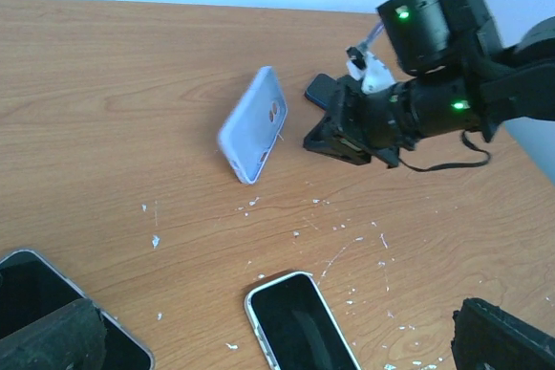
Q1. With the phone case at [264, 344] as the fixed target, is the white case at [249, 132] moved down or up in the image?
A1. down

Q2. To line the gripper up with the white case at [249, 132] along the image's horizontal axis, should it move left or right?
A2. left

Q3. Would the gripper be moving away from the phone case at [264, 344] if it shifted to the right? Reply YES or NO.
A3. YES

